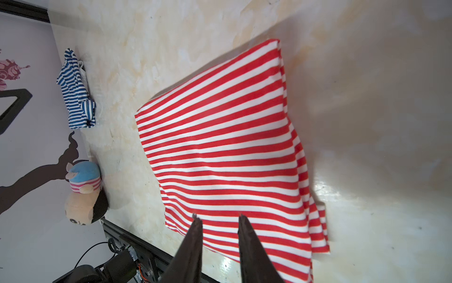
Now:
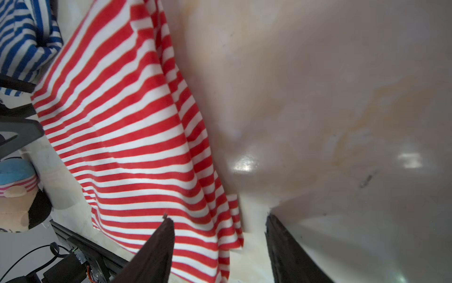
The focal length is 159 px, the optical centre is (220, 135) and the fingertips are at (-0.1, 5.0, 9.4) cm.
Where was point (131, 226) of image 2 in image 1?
[217, 225]
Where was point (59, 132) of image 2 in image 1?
[155, 143]
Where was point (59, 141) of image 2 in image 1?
[152, 150]
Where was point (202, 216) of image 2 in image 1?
[300, 220]
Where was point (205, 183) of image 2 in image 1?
[303, 192]
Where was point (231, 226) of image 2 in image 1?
[320, 233]
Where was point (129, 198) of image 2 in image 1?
[217, 201]
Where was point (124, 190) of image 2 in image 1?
[212, 194]
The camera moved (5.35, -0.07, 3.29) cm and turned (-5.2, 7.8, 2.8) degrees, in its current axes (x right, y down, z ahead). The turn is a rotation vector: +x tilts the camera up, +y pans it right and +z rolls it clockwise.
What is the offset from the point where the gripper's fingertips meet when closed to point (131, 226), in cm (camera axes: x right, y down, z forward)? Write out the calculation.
In image 1: (217, 225)
Lens distortion: small
Without the rotation = (217, 225) rotated by (5.2, -7.8, -2.8) degrees = (200, 208)
Shift in x = 200 - 131 = 69 px
Pixels from centre = 200 - 220 = -20 px
Depth = (focal length * move right - pixels from centre * move ahead) / shift = (159 * 5.35 - (-20) * 3.29) / 69 = (850.65 - (-65.8)) / 69 = 916.45 / 69 = 13.3 cm
Right of the camera: about -7.5 cm
Down from the camera: about 7.1 cm
Offset = (right, down, depth) - fingertips = (-7.5, 7.1, 13.3) - (-0.1, 5.0, 9.4) = (-7.4, 2.1, 3.9) cm
Between the fingers? no
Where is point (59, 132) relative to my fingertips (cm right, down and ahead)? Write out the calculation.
In image 1: (155, 143)
Lens distortion: small
Without the rotation = (155, 143) rotated by (5.2, -7.8, -2.8) degrees = (128, 133)
Shift in x = 128 - 59 = 69 px
Pixels from centre = 128 - 220 = -92 px
Depth = (focal length * move right - pixels from centre * move ahead) / shift = (159 * 5.35 - (-92) * 3.29) / 69 = (850.65 - (-302.68)) / 69 = 1153.33 / 69 = 16.7 cm
Right of the camera = (x - centre x) * depth / focal length = (59 - 220) * 16.7 / 159 = -16.9 cm
Down from the camera = (y - centre y) * depth / focal length = (132 - 135) * 16.7 / 159 = -0.3 cm
Offset = (right, down, depth) - fingertips = (-16.9, -0.3, 16.7) - (-0.1, 5.0, 9.4) = (-16.8, -5.3, 7.3) cm
Between the fingers? no
